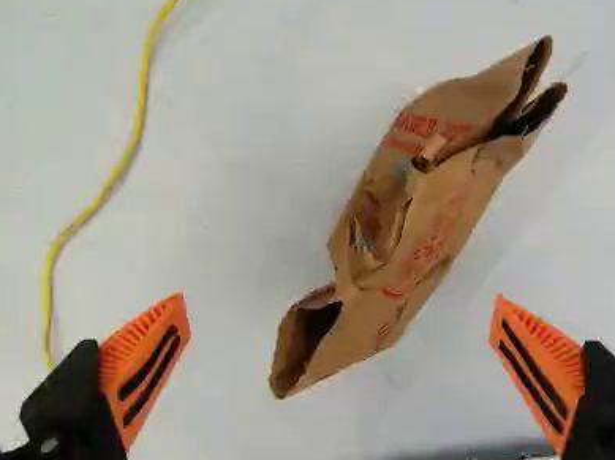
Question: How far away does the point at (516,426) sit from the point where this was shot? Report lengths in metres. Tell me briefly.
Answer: 0.644 metres, roughly.

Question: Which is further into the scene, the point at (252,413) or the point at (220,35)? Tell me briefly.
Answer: The point at (252,413), I'd say.

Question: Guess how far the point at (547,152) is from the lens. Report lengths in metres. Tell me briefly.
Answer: Depth: 0.527 metres.

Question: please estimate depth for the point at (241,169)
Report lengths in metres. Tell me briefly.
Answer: 0.626 metres, roughly.

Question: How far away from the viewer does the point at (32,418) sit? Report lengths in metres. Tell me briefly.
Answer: Approximately 0.117 metres.

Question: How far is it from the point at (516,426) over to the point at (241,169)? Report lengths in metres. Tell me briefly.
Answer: I'd say 0.656 metres.

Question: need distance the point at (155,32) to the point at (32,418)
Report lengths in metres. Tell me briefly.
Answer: approx 0.624 metres

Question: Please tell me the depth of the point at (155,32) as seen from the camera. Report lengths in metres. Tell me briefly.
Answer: Estimated at 0.601 metres.

